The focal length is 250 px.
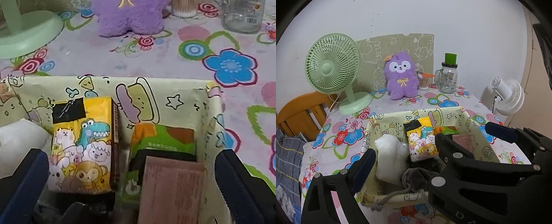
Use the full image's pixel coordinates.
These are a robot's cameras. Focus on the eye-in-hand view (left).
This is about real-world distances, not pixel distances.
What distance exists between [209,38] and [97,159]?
313mm

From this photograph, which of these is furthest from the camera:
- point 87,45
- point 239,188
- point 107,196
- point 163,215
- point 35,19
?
point 35,19

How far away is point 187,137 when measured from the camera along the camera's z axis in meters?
0.203

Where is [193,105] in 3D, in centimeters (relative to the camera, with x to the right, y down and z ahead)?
(4.4, -0.5, 19.8)

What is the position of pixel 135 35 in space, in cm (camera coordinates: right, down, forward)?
(-0.4, -13.5, 42.7)

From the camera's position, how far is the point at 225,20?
40.2cm

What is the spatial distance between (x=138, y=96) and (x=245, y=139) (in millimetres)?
140

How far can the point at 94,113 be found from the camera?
18.5 cm

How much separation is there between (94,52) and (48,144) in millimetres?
225

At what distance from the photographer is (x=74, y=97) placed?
0.208 m

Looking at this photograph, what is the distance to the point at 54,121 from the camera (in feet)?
0.626

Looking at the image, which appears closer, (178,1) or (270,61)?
(270,61)

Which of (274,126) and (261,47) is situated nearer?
(274,126)

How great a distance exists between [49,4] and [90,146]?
1.589 ft

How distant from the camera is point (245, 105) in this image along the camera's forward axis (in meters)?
0.291

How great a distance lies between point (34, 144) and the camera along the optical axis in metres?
0.203

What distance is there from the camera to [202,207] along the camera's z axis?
0.478 ft
